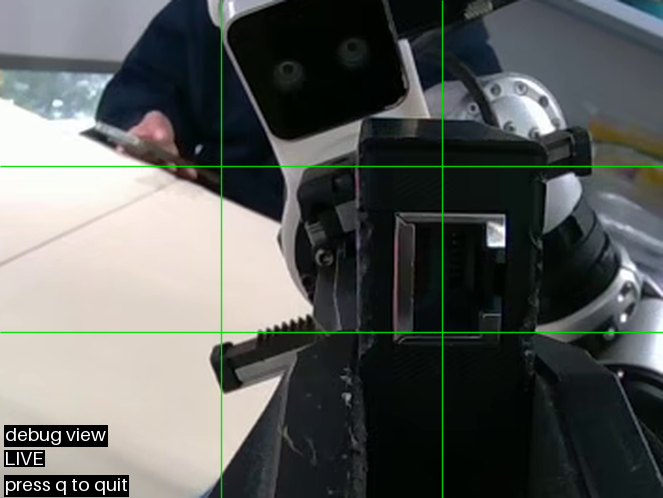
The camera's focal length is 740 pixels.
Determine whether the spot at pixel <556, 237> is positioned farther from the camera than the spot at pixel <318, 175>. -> yes
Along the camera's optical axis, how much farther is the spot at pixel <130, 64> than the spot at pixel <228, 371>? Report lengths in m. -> Close to 0.786m.
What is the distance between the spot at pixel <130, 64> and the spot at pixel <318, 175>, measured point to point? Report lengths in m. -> Roughly 0.924m in a straight line.
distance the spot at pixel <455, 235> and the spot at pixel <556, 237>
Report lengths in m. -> ~0.220m
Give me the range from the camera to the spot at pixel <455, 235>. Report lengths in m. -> Approximately 0.087m.
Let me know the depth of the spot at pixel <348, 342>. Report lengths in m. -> Maybe 0.093m.
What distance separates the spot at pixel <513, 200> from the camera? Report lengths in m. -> 0.088m, roughly.
